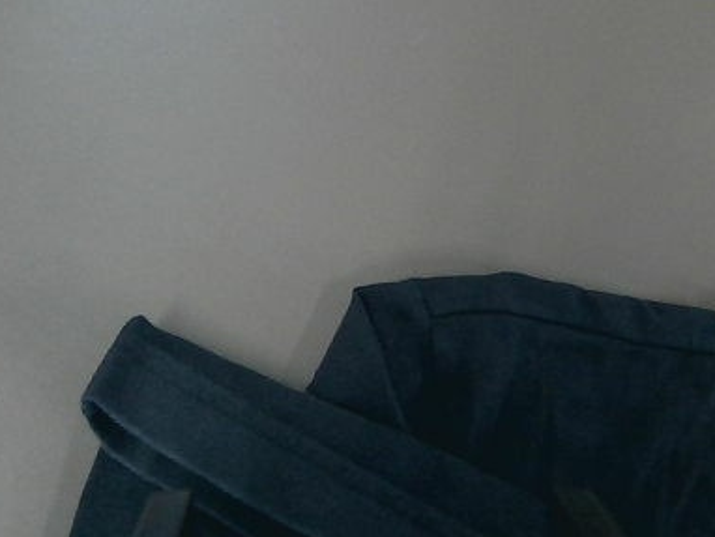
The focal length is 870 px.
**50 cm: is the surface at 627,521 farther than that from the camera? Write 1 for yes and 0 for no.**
0

